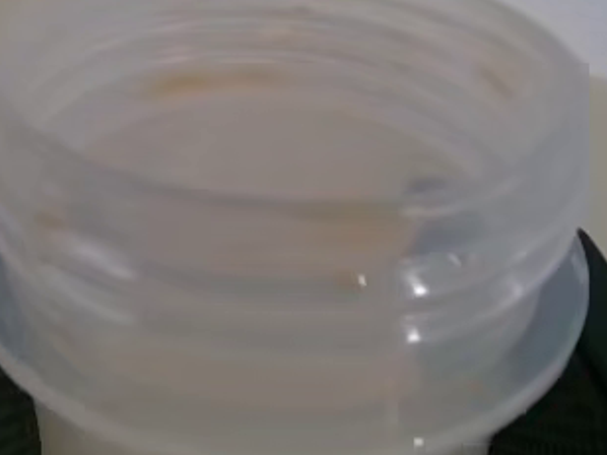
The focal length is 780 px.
Need depth of the spot at pixel column 602, row 306 from the camera. In cm, please. About 7.4 cm
I'd like the distance from the camera to the spot at pixel column 483, row 420. In cm, please. About 6.9 cm
I need to know if the spot at pixel column 12, row 314 is closer than 10 cm to the camera. (Y/N) Y
How far apart, point to point, are the spot at pixel column 12, row 314 and the spot at pixel column 483, row 420, in cm? About 4.1 cm
Compute the depth of the spot at pixel column 546, row 320 in camera coordinates. In cm, please. About 7.2 cm
Give the depth of the spot at pixel column 69, row 398 relative to the camera. In cm, please. About 6.5 cm
